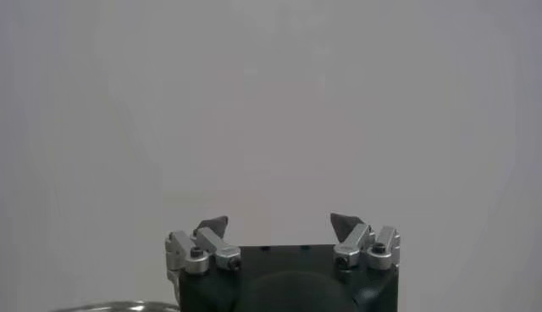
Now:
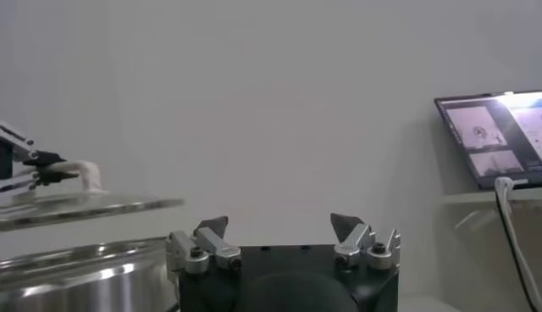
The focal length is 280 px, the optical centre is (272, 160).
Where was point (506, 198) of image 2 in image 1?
out of view
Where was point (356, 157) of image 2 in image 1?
[492, 220]
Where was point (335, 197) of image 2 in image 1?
[452, 276]
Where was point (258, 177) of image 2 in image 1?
hidden
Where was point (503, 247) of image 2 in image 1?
out of view
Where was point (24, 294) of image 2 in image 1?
out of view
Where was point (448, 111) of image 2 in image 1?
out of view
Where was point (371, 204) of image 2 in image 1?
[514, 297]
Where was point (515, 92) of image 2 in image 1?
out of view
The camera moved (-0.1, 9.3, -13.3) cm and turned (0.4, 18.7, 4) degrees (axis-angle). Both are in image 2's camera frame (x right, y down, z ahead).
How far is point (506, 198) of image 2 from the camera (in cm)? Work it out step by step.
In image 1: out of view, so can't triangulate
Depth ≈ 49.4 cm
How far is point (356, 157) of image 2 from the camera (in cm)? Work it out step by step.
In image 1: (492, 220)
Lens distortion: small
With the camera's turn undone = (492, 220) rotated by (-0.4, -18.7, -4) degrees = (374, 202)
Disparity in y = 202 − 157 = 45 px
Pixels from centre = 202 − 160 = 42 px
Depth = (focal length × move down − pixels from centre × move ahead) / disparity = (280 × 9.3 − 42 × (-13.3)) / 45 = (2604 − (-558.6)) / 45 = 3162.6 / 45 = 70.3 cm
